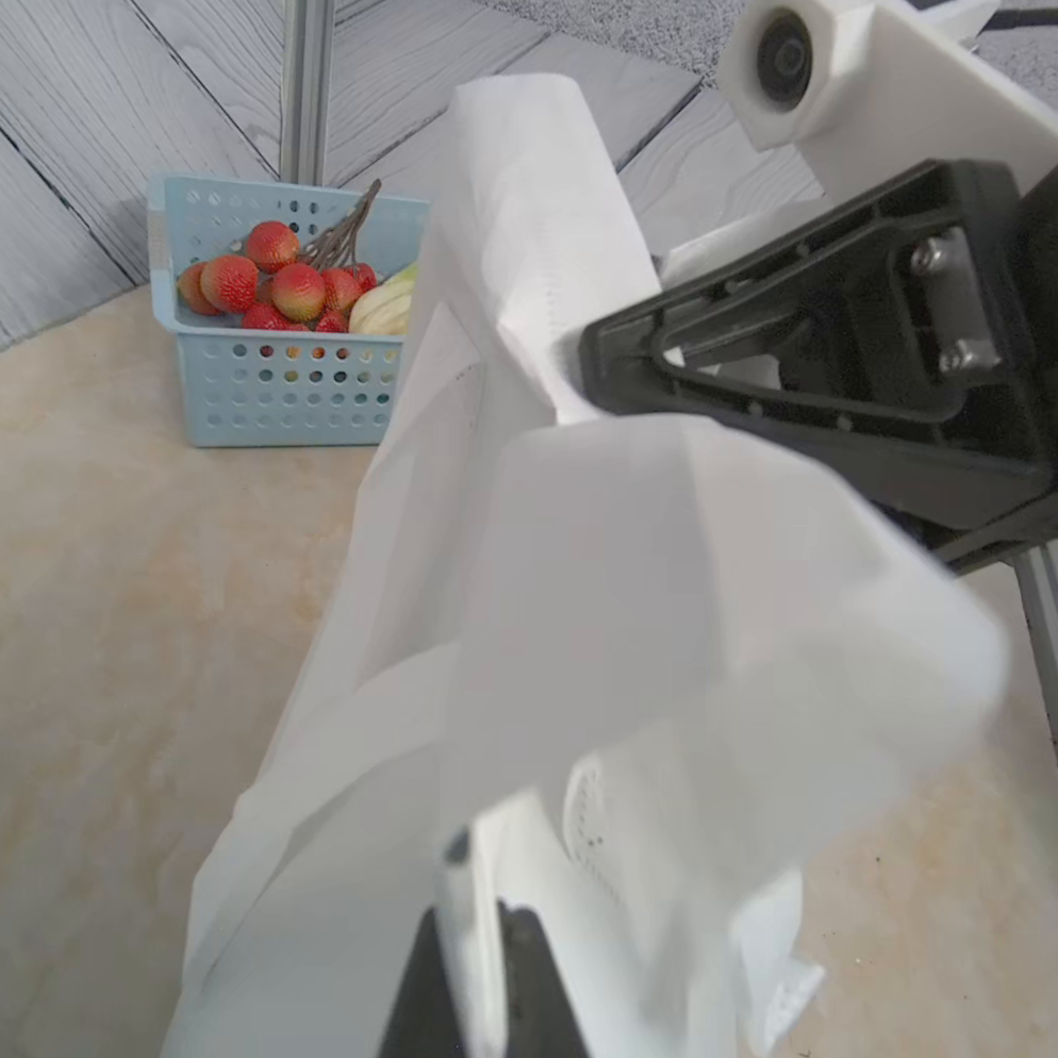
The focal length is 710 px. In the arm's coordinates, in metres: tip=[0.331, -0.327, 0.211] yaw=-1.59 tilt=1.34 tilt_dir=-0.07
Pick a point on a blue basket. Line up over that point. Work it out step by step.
Blue basket: pixel (274, 386)
Where the gripper would land: below the image
Error right in the image ≈ -0.078 m
Error up in the image ≈ 0.324 m
Image right, in the arm's axes = (cos(yaw), sin(yaw)) = (cos(-1.59), sin(-1.59)) = (-0.019, -1.000)
Image up, in the arm's axes = (-sin(yaw), cos(yaw)) = (1.000, -0.019)
Move = error right · image right + error up · image up = -0.078 · (-0.019, -1.000) + 0.324 · (1.000, -0.019) = (0.325, 0.072) m
Target = tip + move = (0.331, -0.327) + (0.325, 0.072) = (0.656, -0.255) m
Distance to move = √(0.325² + 0.072²) = 0.333 m
Lined up before moving (within 0.02 m)? 0.333 ≥ 0.02, so no
